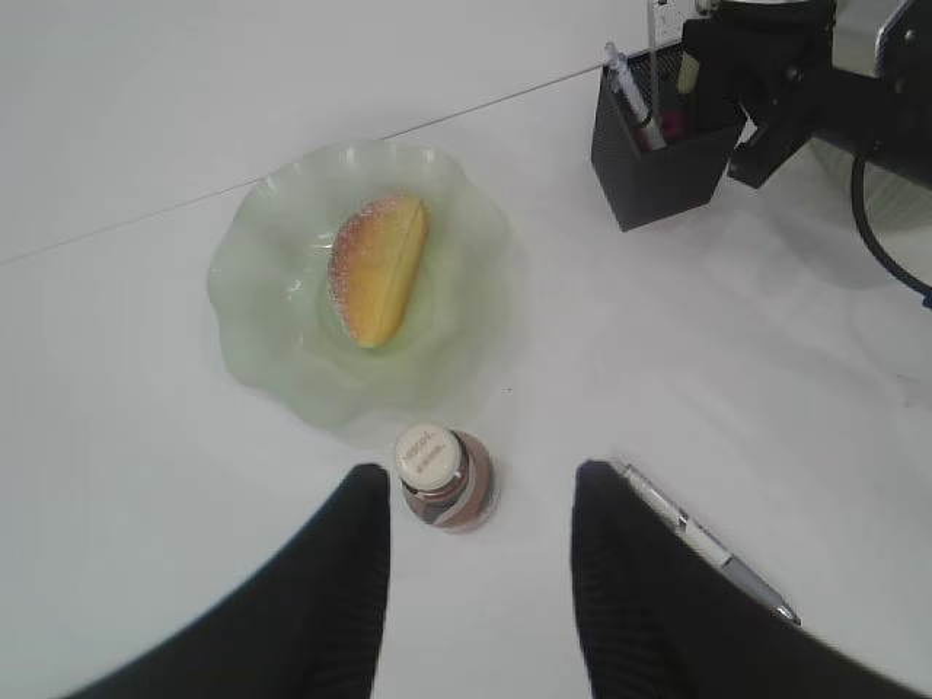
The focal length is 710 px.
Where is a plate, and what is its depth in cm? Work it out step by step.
Location: (286, 345)
Endpoints: (213, 305), (506, 258)
Span in the image = √((506 − 213)² + (305 − 258)²) = 297 px
Physical span ≈ 21.0 cm
Depth = focal length × physical span / span in the image = 710 × 21.0 / 297 = 50.2 cm
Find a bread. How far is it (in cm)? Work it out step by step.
Location: (376, 251)
Endpoints: (354, 336), (392, 197)
Span in the image = √((392 − 354)² + (336 − 197)²) = 144 px
Physical span ≈ 10.5 cm
Depth = focal length × physical span / span in the image = 710 × 10.5 / 144 = 51.8 cm
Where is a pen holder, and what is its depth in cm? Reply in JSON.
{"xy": [648, 185], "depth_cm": 49.0}
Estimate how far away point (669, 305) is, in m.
0.531
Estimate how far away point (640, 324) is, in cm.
52.9
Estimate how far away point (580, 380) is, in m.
0.519
